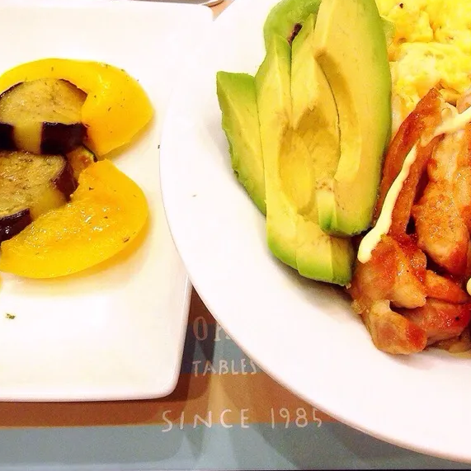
What's the yellow bell pepper slice seen at [102, 101]'s width?
3.3 centimeters
Find the depth of the yellow bell pepper slice seen at [102, 101].
43.3 centimeters
